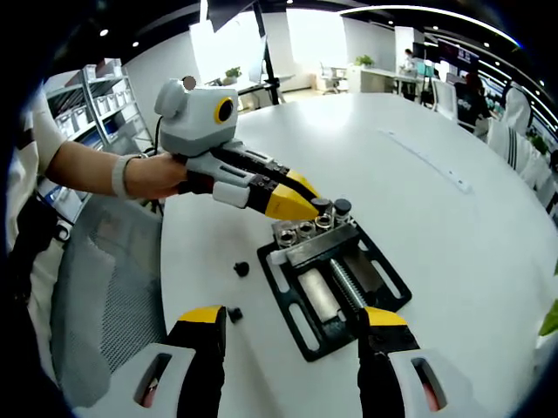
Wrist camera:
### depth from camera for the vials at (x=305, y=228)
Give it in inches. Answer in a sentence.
The distance between the lens and the vials at (x=305, y=228) is 7.7 in.

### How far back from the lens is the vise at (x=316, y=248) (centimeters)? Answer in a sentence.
Measured from the camera, the vise at (x=316, y=248) is 18.4 cm away.

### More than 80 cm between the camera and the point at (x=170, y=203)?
No

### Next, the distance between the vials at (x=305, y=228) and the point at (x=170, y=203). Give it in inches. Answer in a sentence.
The point at (x=170, y=203) lies at a distance from the vials at (x=305, y=228) of about 12.3 in.

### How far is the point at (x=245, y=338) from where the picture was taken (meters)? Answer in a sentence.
The distance from the camera to the point at (x=245, y=338) is 0.172 m.

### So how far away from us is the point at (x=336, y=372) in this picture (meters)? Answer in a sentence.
The point at (x=336, y=372) lies at roughly 0.137 m from the camera.

